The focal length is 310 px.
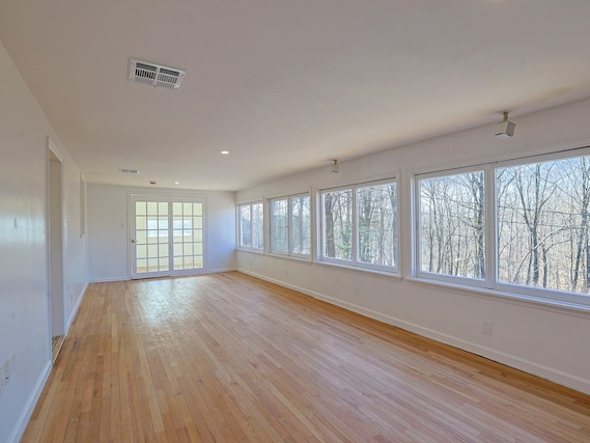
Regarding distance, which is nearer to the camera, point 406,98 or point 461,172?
point 406,98

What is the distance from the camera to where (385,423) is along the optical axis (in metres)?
2.14

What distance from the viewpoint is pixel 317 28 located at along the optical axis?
160 centimetres

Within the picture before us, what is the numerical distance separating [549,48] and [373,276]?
3172mm

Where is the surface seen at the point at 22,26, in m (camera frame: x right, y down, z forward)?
(-1.36, -0.97, 1.50)

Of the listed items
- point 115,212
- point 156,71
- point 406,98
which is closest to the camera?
point 156,71

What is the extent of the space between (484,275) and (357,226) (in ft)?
6.33

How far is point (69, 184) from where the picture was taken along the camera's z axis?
164 inches

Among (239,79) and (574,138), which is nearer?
(239,79)

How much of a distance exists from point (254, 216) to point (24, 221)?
6093 mm

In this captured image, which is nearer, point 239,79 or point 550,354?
point 239,79

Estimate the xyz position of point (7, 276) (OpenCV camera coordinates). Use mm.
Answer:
(-1669, 319, 1737)

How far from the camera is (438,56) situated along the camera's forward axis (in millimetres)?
1903

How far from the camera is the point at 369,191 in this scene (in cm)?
469

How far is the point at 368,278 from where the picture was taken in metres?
4.53

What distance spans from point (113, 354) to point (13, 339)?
5.08ft

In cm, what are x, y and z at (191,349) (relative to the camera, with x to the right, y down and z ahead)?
(-113, 139, 334)

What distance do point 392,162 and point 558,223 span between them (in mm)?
1882

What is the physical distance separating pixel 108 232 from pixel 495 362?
7585 millimetres

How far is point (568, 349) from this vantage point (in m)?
2.68

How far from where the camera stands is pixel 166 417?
216 cm

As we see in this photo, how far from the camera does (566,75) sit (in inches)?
85.7

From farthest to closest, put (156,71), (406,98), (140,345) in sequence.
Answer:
(140,345) > (406,98) > (156,71)
